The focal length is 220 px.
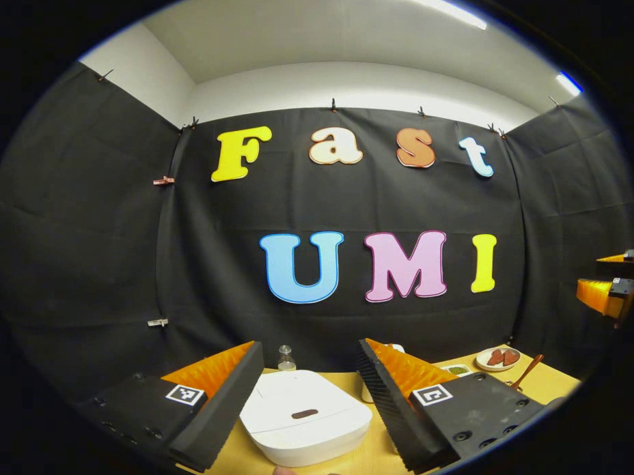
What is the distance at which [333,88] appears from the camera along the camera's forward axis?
1.048 m

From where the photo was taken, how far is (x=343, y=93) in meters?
1.036

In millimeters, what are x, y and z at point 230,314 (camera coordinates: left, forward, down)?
(358, 808, 363)

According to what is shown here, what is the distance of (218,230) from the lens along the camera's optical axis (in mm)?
886

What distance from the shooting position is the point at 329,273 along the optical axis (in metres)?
0.840

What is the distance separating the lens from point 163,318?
76.2 centimetres

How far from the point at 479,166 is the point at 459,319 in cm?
83.1

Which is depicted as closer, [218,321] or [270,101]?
[218,321]

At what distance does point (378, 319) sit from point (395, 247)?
0.340 meters

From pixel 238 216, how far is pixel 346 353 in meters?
0.806

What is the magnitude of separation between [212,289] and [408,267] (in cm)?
81.5

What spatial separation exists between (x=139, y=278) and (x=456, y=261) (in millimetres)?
1350

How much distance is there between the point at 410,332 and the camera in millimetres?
764

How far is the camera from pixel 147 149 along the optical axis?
29.46 inches

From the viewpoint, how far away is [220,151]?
961mm

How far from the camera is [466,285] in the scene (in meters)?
0.740

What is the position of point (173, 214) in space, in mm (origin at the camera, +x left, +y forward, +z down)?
(690, 892, -130)

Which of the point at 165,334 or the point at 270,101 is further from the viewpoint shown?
the point at 270,101

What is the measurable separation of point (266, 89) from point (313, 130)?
0.562 m

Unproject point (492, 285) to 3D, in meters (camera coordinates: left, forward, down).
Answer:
(-0.769, 0.702, 0.229)

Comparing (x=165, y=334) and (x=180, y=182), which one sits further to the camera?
(x=180, y=182)
